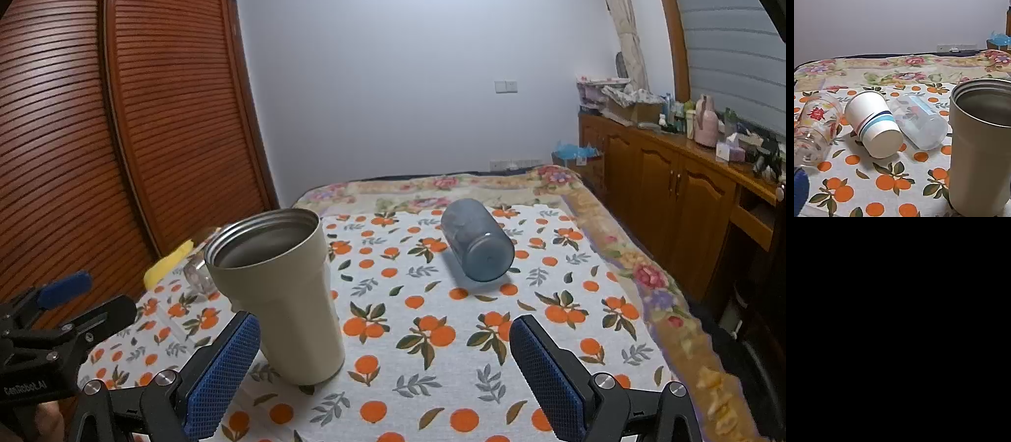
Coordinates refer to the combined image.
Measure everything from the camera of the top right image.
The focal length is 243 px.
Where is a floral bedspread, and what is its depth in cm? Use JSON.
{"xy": [913, 67], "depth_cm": 138.5}
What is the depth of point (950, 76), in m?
1.286
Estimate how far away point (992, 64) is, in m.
1.424
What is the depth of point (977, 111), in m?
0.234
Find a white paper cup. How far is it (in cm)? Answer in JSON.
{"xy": [873, 129], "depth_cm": 30.9}
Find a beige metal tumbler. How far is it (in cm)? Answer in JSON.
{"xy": [991, 150], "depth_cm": 17.7}
